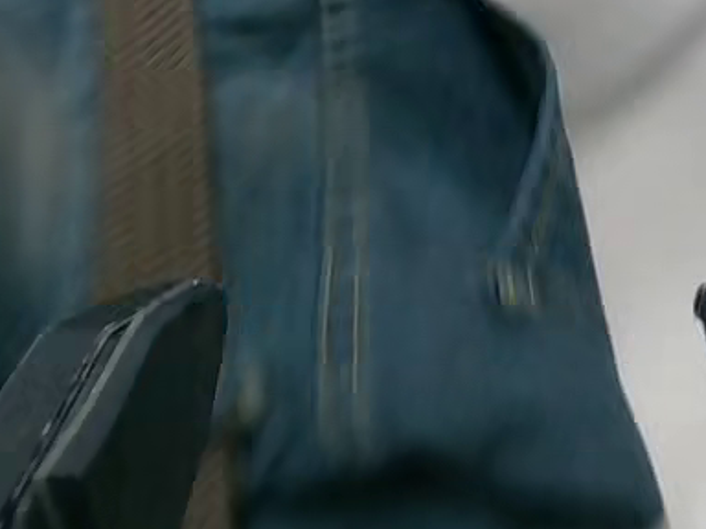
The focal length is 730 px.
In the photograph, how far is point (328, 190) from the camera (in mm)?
205

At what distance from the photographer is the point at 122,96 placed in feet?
0.750

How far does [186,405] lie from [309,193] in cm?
12.6

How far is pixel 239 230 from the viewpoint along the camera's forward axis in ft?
0.663

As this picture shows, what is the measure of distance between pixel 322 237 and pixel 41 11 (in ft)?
0.410

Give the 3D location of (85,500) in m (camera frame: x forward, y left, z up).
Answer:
(0.061, 0.022, -0.019)

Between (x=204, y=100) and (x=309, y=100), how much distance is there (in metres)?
0.032

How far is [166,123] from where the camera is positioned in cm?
22.2

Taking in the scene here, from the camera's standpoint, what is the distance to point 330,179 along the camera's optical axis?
20.7 centimetres

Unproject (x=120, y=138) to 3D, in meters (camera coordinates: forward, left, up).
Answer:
(0.223, 0.069, 0.037)

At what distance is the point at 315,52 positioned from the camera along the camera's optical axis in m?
0.230

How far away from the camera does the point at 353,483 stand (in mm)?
159

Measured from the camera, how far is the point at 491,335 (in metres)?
0.172

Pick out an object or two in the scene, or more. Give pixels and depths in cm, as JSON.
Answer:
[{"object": "braided belt", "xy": [151, 74], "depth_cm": 22.9}]

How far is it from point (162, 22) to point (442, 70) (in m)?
0.090
